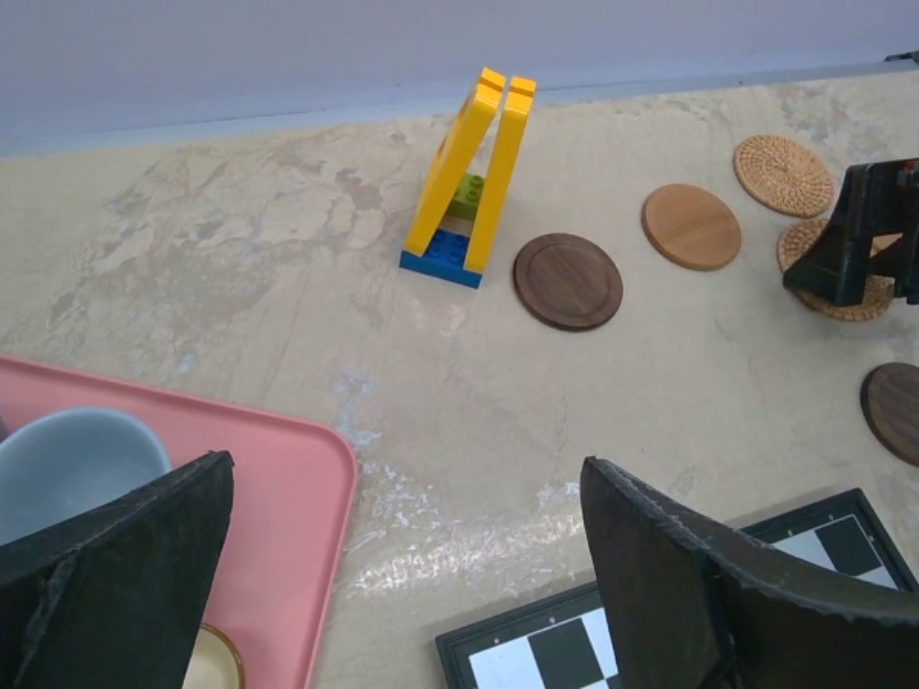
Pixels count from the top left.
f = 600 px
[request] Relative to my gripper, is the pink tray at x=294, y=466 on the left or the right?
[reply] left
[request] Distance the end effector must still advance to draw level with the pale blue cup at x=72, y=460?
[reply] ~9 cm
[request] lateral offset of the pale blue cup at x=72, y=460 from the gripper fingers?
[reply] left by 18 cm
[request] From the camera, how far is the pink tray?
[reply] ~39 cm
